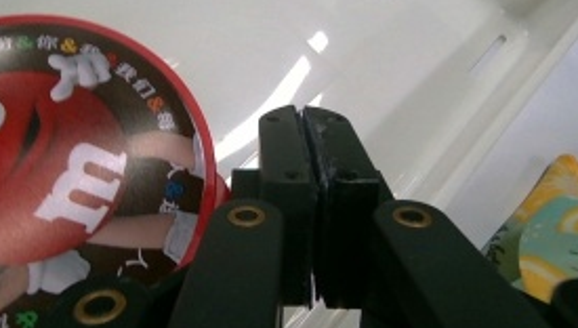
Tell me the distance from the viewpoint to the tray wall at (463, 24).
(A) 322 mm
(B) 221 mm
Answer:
B
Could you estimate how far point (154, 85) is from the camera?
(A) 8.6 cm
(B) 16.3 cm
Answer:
A
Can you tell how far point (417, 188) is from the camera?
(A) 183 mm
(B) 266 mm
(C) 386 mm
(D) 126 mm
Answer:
A
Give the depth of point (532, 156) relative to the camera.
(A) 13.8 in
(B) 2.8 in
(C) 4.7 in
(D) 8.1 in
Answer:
D
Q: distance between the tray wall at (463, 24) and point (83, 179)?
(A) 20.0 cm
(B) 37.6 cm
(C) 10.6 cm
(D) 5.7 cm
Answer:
A
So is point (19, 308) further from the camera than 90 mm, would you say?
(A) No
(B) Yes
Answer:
A
